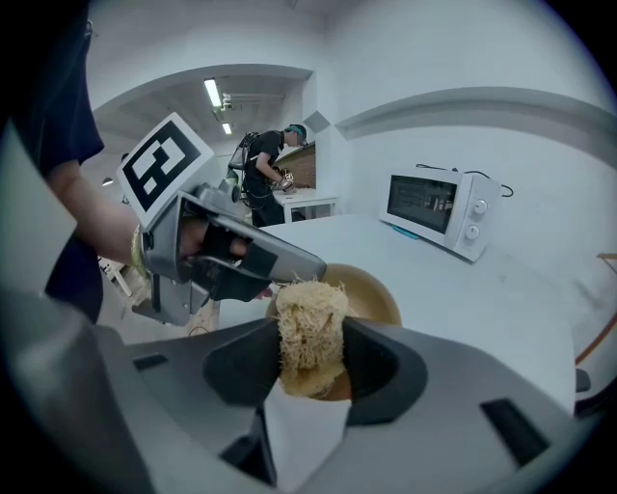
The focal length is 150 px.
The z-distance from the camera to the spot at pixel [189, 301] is 9.4 cm.
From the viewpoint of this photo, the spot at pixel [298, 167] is 269.0 cm away.
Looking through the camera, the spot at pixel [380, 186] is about 113.2 cm away.
